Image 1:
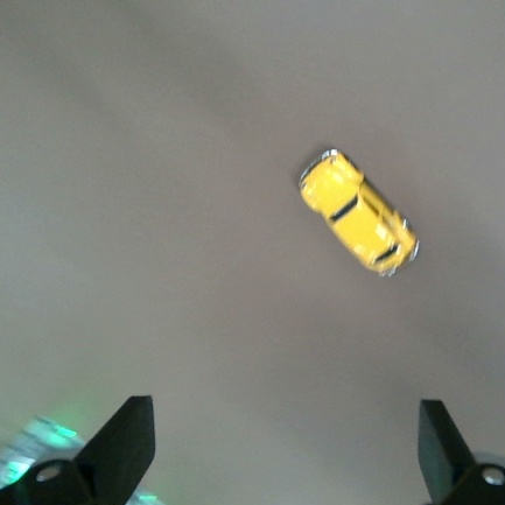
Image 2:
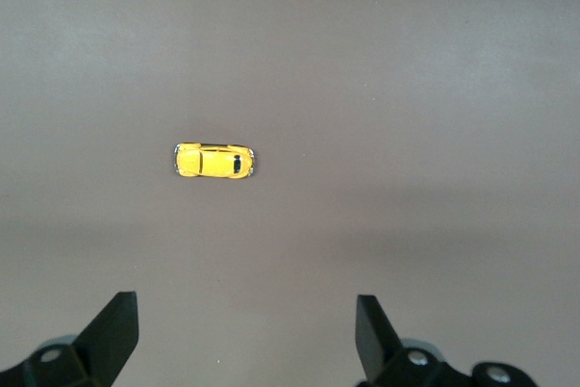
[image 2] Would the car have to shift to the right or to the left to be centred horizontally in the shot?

right

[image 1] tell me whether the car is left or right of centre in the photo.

right

